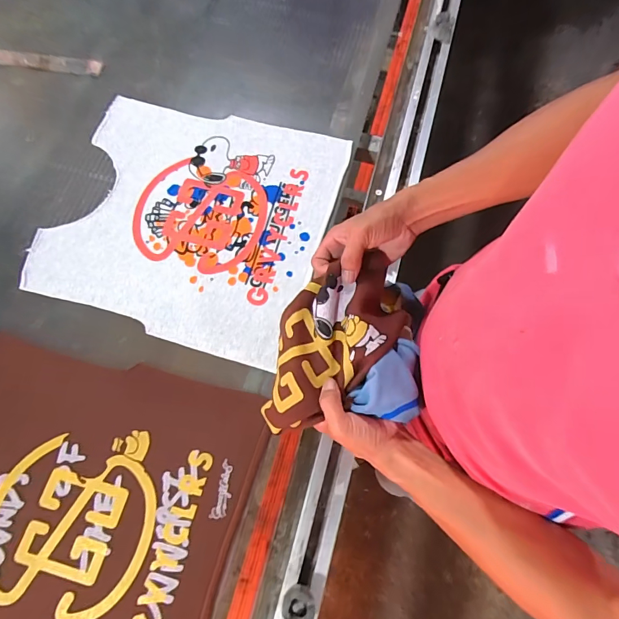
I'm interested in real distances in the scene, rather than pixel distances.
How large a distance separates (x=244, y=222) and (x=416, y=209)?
30.8 cm

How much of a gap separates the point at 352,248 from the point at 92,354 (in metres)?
0.421

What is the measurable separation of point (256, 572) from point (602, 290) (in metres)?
0.753

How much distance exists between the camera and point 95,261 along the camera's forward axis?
2.086ft

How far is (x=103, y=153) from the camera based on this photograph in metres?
0.702

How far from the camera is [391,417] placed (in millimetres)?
446

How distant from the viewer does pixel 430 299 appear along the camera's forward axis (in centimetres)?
53.8

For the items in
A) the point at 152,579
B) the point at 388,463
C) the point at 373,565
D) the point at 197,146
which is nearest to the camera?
the point at 388,463

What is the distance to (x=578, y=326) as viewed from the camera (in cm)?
22.6

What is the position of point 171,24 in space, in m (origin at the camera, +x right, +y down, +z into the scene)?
(-0.289, -0.600, 0.819)

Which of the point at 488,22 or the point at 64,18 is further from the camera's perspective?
the point at 488,22

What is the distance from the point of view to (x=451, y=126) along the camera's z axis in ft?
5.737

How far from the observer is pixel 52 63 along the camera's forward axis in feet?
2.506

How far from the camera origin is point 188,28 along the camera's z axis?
0.812m

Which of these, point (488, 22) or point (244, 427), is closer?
point (244, 427)

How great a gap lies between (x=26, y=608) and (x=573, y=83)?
223.8cm

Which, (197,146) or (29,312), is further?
(197,146)

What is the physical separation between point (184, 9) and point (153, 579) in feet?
3.395

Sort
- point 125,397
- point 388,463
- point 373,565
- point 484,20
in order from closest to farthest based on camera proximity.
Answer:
point 388,463 → point 125,397 → point 373,565 → point 484,20

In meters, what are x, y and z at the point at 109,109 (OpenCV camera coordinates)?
(-0.373, -0.373, 0.726)

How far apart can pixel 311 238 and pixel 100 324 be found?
360mm

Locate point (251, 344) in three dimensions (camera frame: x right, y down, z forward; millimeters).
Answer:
(-89, 54, 600)

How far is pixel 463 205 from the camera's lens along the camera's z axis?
458 millimetres
